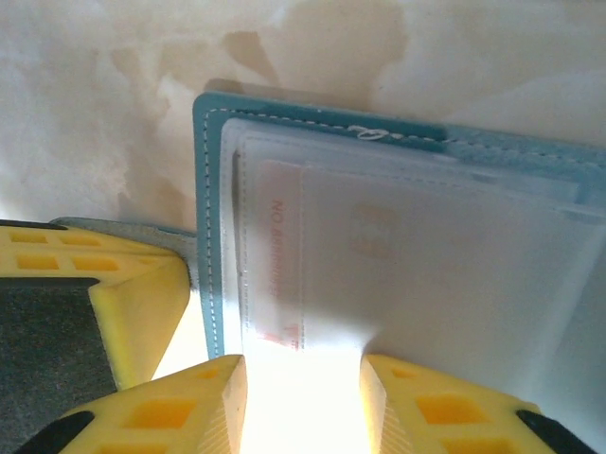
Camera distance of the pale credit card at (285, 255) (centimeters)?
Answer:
9 cm.
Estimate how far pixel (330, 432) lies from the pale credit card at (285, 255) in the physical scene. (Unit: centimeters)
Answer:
6 cm.
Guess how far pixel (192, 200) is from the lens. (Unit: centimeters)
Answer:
11 cm.
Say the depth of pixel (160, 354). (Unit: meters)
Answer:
0.10 m.
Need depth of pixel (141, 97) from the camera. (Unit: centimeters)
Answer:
10 cm.
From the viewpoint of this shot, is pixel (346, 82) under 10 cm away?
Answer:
Yes.
